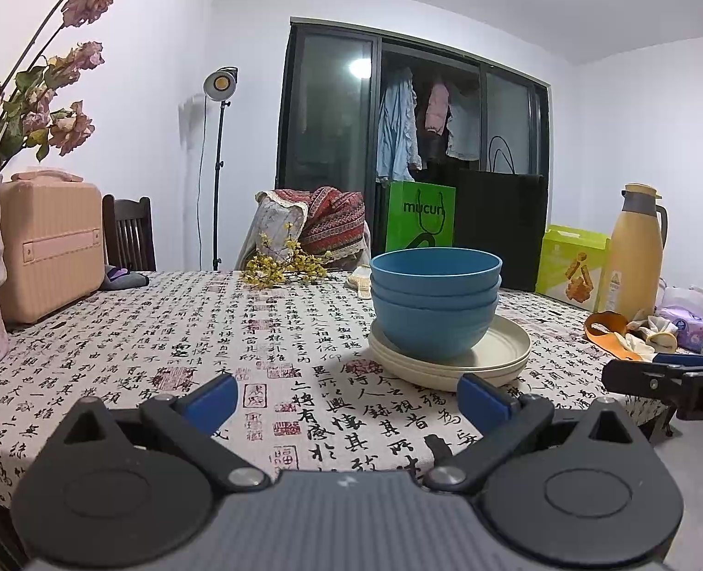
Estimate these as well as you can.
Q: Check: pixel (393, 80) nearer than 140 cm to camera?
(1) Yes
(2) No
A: 2
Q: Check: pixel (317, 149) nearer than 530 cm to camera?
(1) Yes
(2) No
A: 1
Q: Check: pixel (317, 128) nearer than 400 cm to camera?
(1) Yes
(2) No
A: 1
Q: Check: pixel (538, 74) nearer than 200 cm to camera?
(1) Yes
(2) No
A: 2
